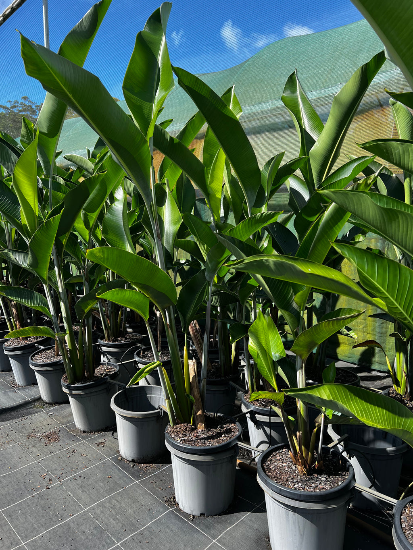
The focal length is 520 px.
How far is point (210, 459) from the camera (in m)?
1.897
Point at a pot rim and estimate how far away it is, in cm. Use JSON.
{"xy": [296, 491], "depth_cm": 161.2}
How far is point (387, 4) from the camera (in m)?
1.081
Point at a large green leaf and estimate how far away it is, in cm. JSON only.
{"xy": [92, 110], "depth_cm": 159.4}
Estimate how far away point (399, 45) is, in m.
1.140
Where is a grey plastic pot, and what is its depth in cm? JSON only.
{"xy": [203, 474], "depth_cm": 192.6}
